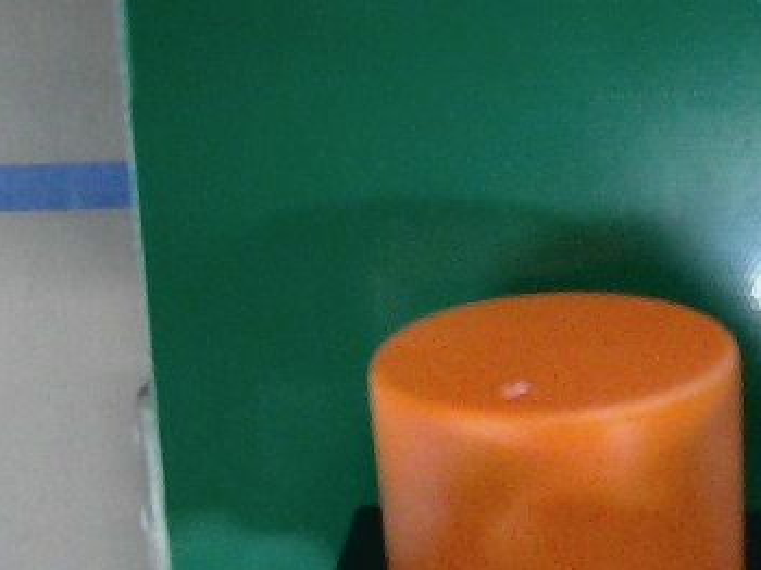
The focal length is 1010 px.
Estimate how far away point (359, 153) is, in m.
0.144
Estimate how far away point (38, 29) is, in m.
0.209
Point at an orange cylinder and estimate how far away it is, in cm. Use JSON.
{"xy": [559, 429], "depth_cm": 11.8}
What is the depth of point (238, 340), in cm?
14.9
